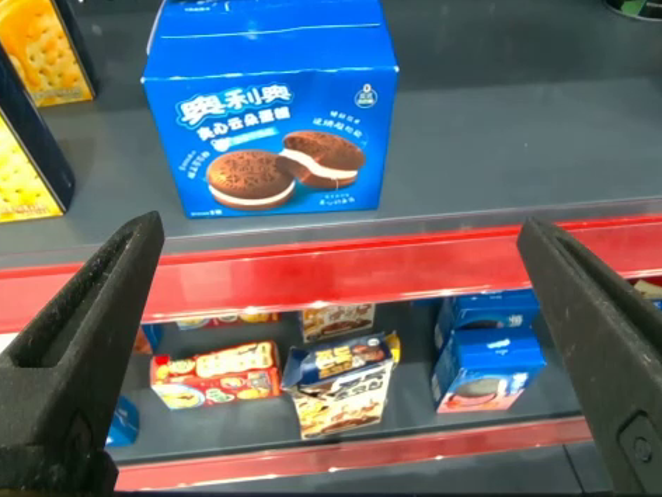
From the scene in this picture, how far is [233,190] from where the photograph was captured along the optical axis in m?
0.253

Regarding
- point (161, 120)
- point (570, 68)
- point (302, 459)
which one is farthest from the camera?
point (302, 459)

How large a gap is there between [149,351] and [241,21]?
534mm

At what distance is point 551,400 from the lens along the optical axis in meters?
0.635

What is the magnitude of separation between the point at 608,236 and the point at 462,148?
0.100 metres

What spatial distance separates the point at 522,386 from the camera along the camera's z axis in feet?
1.884

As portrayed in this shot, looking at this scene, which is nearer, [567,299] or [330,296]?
[567,299]

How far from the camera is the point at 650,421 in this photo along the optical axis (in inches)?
3.16

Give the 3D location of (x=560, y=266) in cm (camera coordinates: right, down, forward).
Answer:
(5.2, 0.4, 10.7)

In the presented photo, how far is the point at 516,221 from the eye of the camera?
0.904 feet

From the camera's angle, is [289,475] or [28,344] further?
[289,475]

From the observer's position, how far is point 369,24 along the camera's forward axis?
0.224m

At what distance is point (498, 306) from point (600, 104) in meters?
0.280

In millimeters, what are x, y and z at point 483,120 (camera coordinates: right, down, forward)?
(104, -88, 324)

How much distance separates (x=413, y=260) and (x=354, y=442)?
0.418 m

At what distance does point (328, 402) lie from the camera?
52.0 cm

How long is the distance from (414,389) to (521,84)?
427mm

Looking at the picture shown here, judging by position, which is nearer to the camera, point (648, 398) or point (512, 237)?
point (648, 398)

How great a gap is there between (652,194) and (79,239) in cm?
33.9

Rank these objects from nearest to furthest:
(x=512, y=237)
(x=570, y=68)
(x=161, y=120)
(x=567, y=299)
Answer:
(x=567, y=299)
(x=161, y=120)
(x=512, y=237)
(x=570, y=68)

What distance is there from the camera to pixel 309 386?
1.581ft

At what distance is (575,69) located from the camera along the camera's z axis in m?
0.364

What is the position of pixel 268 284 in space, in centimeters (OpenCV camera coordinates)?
(-3.6, 2.1, 26.4)
